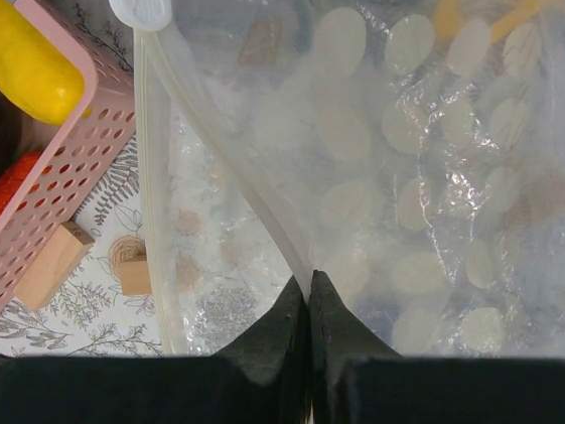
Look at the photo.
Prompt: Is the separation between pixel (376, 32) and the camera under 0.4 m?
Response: yes

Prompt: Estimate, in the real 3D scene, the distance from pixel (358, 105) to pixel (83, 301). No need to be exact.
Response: 0.26 m

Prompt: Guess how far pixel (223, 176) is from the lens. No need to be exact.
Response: 0.32 m

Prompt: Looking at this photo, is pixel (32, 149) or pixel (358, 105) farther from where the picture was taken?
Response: pixel (32, 149)

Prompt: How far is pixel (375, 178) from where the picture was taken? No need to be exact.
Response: 0.29 m

